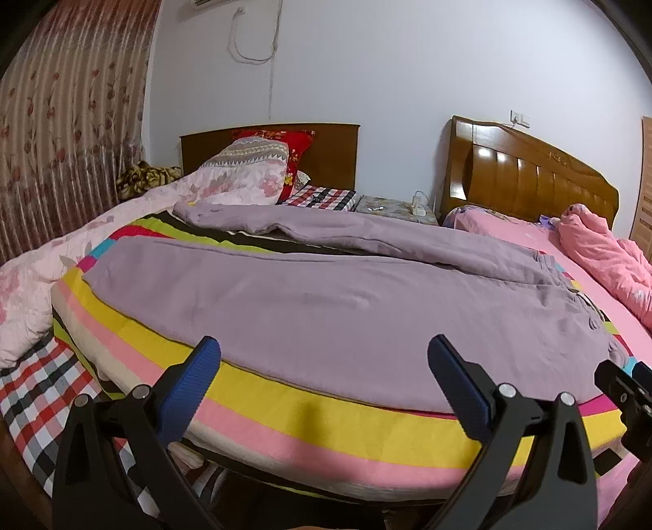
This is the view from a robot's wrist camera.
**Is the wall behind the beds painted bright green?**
No, it's white

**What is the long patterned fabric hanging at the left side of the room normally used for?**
Covering a window

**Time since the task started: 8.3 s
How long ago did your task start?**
8.3 s

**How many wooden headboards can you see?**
Two

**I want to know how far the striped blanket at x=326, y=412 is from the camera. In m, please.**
Somewhere near 0.17 meters.

